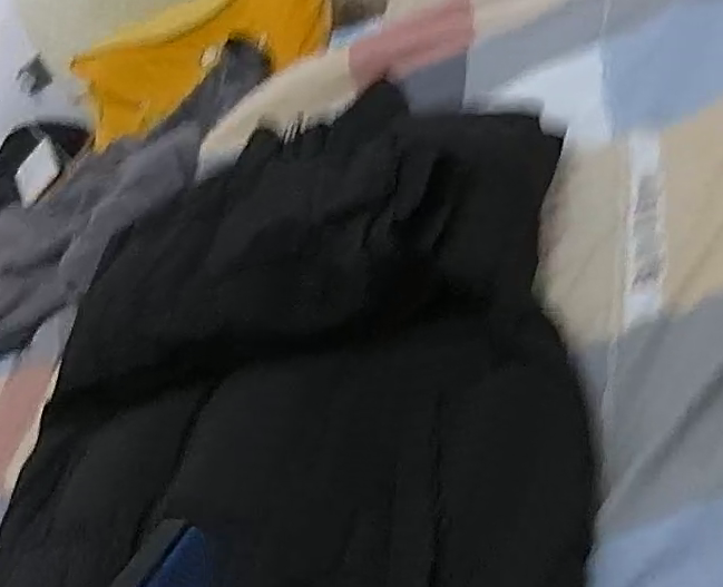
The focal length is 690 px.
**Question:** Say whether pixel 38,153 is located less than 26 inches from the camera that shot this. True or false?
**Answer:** False

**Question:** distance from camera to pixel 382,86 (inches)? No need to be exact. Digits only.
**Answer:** 29

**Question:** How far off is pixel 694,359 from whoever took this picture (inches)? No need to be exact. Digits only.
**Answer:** 14

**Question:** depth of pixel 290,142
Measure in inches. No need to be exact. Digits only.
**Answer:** 30

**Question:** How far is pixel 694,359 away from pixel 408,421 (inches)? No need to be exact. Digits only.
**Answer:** 7

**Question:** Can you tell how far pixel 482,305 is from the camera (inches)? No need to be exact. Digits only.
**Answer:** 17

